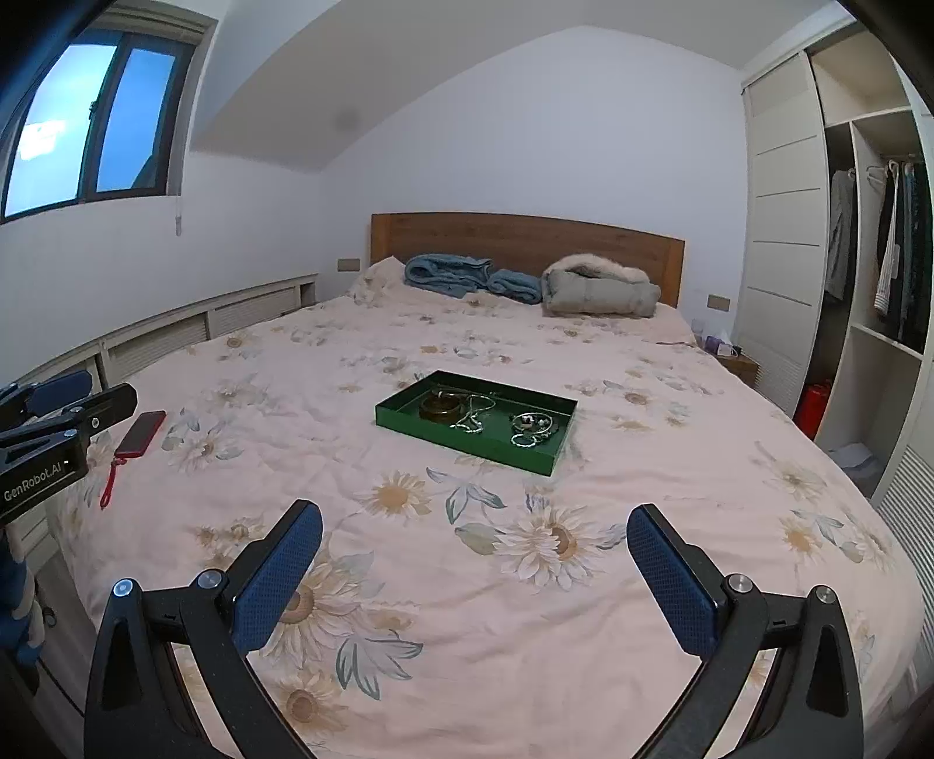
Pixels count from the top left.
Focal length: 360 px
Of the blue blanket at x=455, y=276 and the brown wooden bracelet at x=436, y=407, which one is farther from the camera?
The blue blanket.

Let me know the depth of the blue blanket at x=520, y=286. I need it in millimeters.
About 1664mm.

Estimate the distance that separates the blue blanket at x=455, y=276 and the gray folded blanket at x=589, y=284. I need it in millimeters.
About 636mm.

